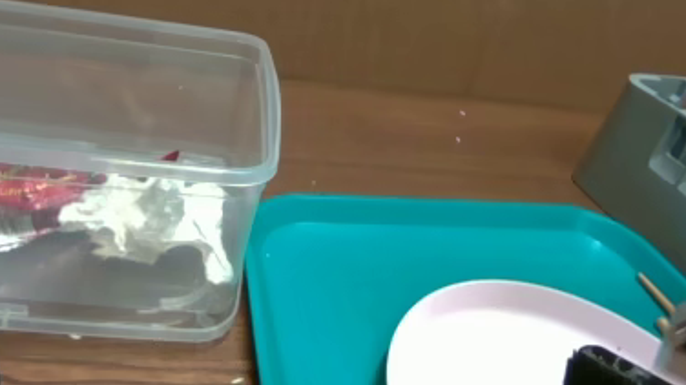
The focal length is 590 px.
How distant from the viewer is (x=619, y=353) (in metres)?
0.35

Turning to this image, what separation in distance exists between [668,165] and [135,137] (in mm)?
405

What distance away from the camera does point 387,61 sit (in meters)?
0.63

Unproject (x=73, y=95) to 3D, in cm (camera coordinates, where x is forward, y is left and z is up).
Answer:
(39.7, 18.9, 6.8)

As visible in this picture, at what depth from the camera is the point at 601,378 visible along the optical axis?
0.09m

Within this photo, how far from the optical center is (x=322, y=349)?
0.32 metres

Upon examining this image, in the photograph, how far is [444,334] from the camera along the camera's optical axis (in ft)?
1.09

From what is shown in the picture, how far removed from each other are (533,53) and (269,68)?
1.328 feet

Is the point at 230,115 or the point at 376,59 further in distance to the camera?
the point at 376,59

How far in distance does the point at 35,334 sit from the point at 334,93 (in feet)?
1.29

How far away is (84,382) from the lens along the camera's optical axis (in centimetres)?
26.8

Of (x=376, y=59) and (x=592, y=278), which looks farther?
(x=376, y=59)

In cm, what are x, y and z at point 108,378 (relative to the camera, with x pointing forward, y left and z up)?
(27.3, 11.0, -8.8)

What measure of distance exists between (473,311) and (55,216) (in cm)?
23.0

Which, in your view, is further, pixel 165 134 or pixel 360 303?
pixel 165 134

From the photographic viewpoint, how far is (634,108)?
0.50m

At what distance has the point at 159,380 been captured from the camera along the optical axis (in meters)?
0.28

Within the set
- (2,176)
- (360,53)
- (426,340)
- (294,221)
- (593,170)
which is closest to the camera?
(2,176)

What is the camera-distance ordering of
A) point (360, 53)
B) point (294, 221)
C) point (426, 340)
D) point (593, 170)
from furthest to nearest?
point (360, 53) > point (593, 170) > point (294, 221) > point (426, 340)

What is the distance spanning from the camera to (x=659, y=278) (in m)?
0.44

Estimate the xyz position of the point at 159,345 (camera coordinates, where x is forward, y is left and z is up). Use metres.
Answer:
(0.296, 0.093, -0.077)

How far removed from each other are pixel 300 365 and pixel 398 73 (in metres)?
0.40

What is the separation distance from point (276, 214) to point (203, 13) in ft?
0.88
